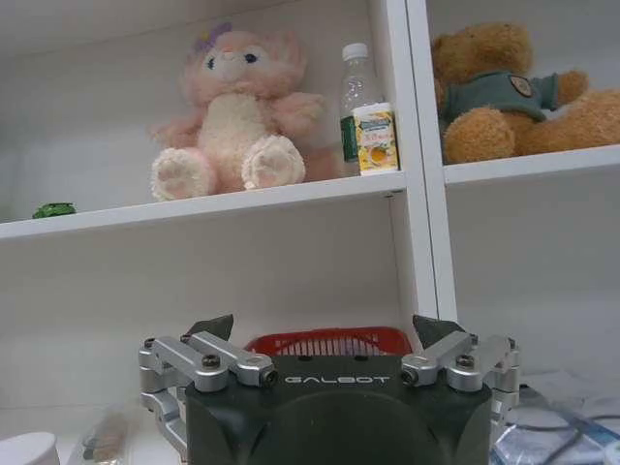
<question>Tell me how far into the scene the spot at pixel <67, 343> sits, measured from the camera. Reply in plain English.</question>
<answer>Approximately 73 centimetres.</answer>
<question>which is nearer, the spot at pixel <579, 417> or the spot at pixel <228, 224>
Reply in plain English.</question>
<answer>The spot at pixel <579, 417>.</answer>
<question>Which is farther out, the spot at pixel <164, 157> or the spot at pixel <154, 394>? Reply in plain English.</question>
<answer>The spot at pixel <164, 157> is more distant.</answer>
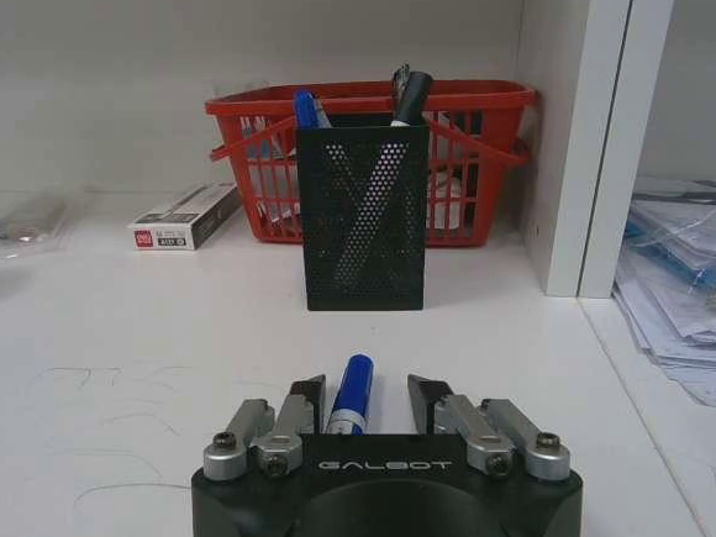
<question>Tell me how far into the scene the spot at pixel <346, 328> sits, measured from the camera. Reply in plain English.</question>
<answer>Approximately 28 centimetres.</answer>
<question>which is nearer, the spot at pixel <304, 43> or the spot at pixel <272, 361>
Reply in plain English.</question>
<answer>The spot at pixel <272, 361>.</answer>
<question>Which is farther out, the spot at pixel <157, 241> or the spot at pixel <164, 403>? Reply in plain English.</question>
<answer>The spot at pixel <157, 241> is more distant.</answer>
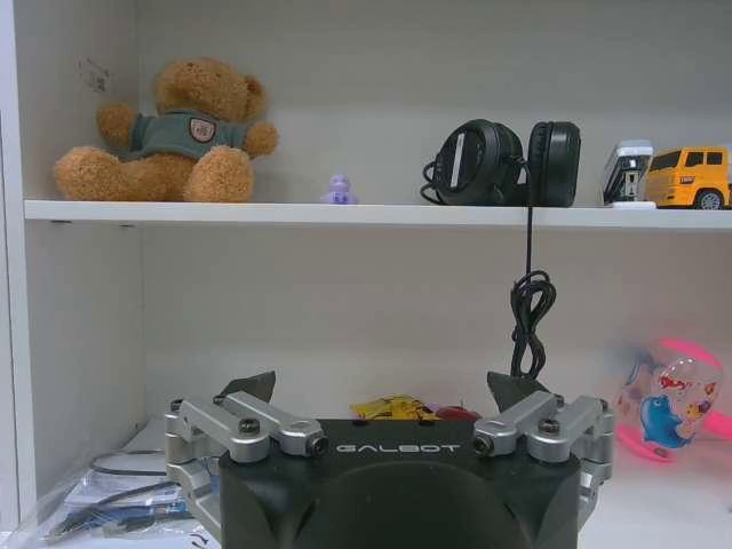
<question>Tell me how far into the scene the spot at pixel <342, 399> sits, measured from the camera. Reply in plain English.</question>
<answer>Approximately 70 centimetres.</answer>
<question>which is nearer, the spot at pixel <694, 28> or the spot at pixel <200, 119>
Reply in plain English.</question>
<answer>The spot at pixel <200, 119>.</answer>
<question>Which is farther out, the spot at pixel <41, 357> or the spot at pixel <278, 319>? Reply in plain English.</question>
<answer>The spot at pixel <278, 319> is more distant.</answer>
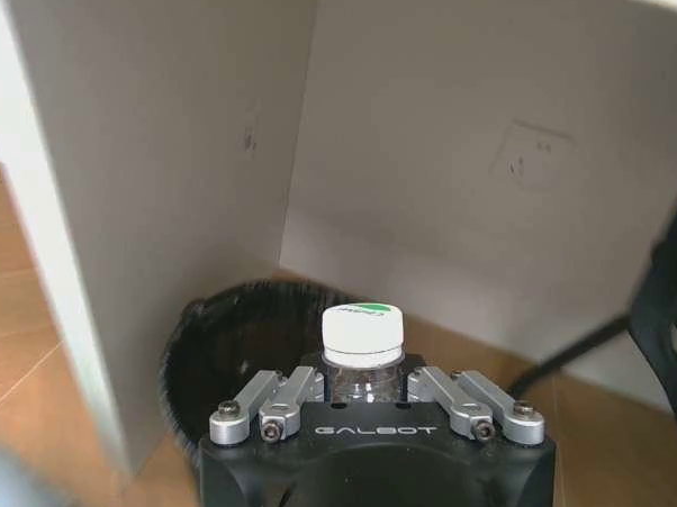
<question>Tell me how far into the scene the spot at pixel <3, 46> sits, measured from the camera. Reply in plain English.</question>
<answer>Approximately 22 centimetres.</answer>
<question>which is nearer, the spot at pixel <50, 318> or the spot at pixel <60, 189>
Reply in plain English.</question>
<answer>The spot at pixel <60, 189>.</answer>
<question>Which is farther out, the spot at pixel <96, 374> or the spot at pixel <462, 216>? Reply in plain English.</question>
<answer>The spot at pixel <462, 216> is more distant.</answer>
